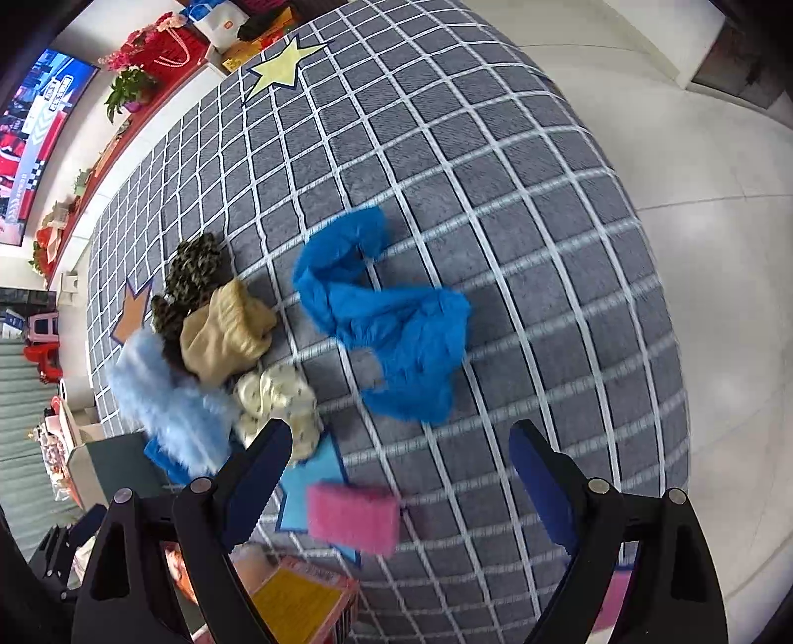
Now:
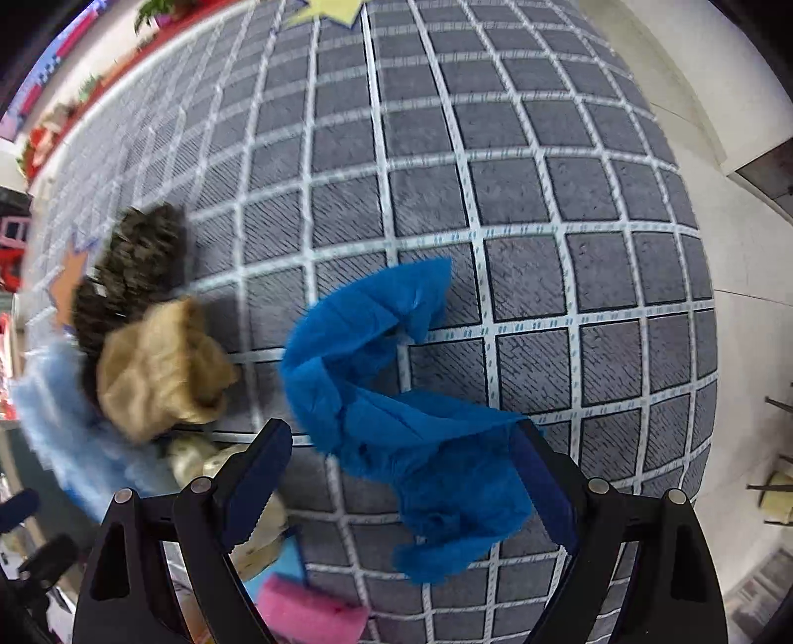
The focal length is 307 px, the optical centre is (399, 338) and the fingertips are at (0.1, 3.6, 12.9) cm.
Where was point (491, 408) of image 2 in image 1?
[435, 287]
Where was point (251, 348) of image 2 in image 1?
[281, 298]
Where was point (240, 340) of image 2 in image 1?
[275, 296]
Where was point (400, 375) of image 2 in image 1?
[372, 282]
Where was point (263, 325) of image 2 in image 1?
[287, 282]
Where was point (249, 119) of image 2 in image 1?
[249, 169]
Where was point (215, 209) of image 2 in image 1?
[243, 227]
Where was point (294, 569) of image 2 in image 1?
[334, 469]
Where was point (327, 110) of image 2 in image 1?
[295, 149]
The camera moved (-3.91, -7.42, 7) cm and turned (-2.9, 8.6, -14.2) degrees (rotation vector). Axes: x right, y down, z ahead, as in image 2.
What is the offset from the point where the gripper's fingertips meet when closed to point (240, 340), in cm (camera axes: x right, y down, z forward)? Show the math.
Same point in image 1: (275, 296)
Lens distortion: too large to triangulate
Depth ≈ 14.4 cm
Right of the camera ≈ -8.3 cm
Down from the camera ≈ 0.1 cm
From the fingertips = (right, down, depth) - fingertips = (-8.3, 0.1, 14.4) - (0.1, 3.6, 12.9) = (-8.4, -3.5, 1.5) cm
Would the fingertips close on that exact spot? no
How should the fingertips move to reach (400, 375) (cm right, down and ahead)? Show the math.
Same point in image 1: (372, 282)
Lens distortion: small
With the camera's turn undone = (372, 282) rotated by (2.9, -8.6, 14.2) degrees = (342, 254)
Disparity in y = 254 - 375 = -121 px
Pixels from centre = 254 - 338 = -84 px
Depth = (focal length · move down - pixels from centre · move ahead) / disparity = (307 · (-7.42) - (-84) · 7) / (-121) = (-2277.94 - (-588)) / (-121) = -1689.94 / (-121) = 14.0 cm
Right of the camera = (x - centre x) · depth / focal length = (400 - 399) · 14.0 / 307 = 0.0 cm
Down from the camera = (y - centre y) · depth / focal length = (375 - 338) · 14.0 / 307 = 1.7 cm
From the fingertips = (right, down, depth) - fingertips = (0.0, 1.7, 14.0) - (0.1, 3.6, 12.9) = (-0.1, -1.9, 1.1) cm
Would the fingertips close on that exact spot? no
